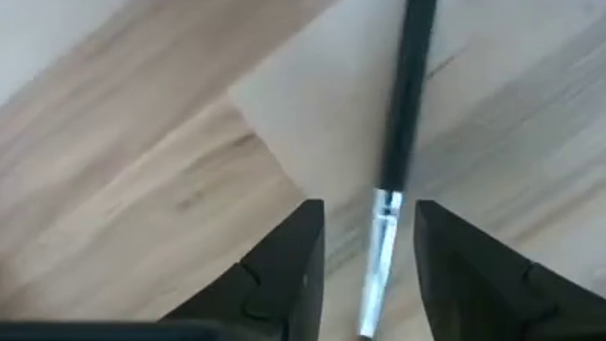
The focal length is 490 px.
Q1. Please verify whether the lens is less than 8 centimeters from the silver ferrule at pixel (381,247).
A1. no

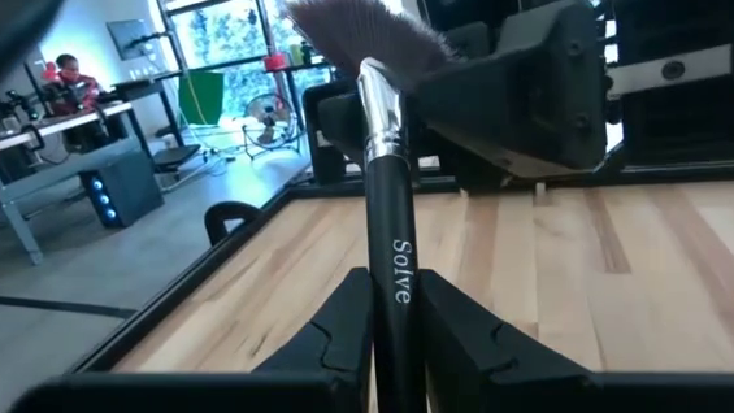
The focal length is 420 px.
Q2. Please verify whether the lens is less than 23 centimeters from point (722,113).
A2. yes

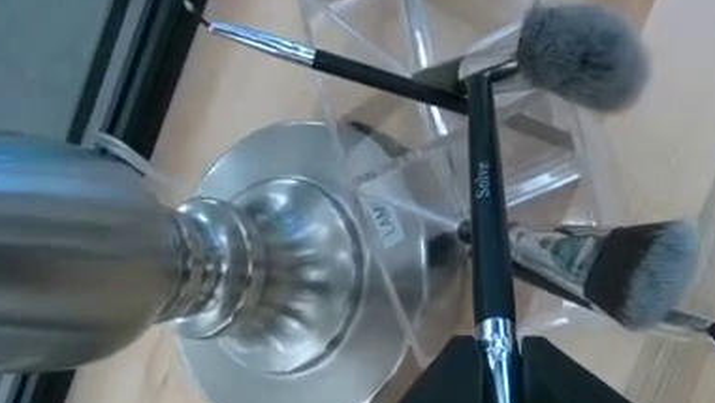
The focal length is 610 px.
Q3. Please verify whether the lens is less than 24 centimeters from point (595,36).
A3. yes

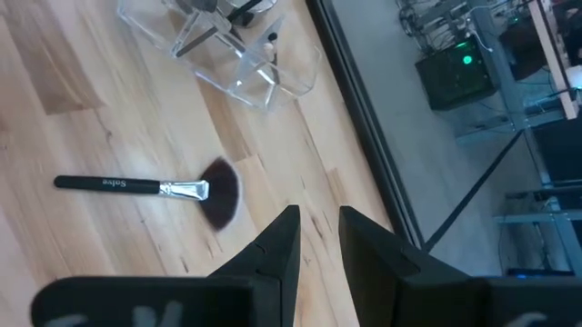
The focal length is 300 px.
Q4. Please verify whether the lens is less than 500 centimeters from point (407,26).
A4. yes

